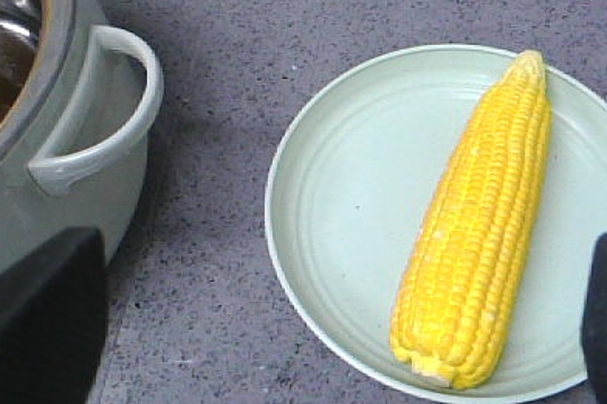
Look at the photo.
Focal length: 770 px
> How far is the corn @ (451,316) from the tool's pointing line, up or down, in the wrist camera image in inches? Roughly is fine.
down 5 inches
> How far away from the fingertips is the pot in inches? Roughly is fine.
8 inches
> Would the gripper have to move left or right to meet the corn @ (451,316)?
right
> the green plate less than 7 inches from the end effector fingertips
no
